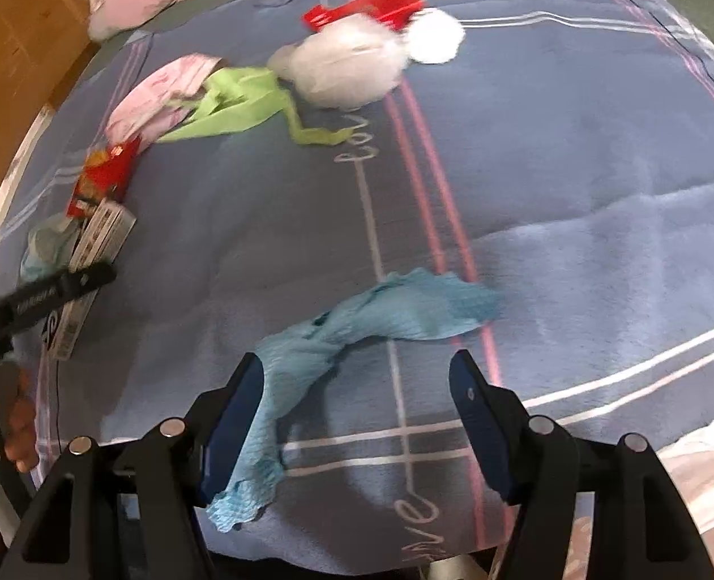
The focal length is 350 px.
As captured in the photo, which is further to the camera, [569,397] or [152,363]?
[152,363]

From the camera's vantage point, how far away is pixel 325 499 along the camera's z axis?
0.144m

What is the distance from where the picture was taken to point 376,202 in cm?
19.1

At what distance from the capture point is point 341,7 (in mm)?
240

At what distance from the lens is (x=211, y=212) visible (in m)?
0.219

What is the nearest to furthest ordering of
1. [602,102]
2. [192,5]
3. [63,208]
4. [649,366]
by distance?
[649,366]
[602,102]
[63,208]
[192,5]

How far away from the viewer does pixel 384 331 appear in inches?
6.12

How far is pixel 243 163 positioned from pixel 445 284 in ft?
0.543

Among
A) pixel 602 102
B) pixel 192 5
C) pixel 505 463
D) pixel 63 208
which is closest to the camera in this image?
pixel 505 463

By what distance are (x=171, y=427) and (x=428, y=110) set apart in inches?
8.85

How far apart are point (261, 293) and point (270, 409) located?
0.066m

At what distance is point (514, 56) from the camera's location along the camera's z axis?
21.0 centimetres

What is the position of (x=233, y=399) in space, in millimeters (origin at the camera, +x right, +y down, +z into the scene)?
(-34, 31, 90)

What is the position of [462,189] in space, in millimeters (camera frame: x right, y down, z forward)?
(58, -55, 182)

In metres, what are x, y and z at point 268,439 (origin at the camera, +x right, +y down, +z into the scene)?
(-0.042, 0.071, 0.150)

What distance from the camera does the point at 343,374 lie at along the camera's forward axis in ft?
0.529

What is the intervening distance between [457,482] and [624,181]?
0.192m

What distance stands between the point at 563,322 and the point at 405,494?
0.354ft

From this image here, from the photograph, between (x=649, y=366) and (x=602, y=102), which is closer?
(x=649, y=366)

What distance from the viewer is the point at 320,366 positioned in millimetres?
154

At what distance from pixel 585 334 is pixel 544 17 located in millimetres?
303

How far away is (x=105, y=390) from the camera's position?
0.625 feet

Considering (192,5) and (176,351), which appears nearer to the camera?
(176,351)
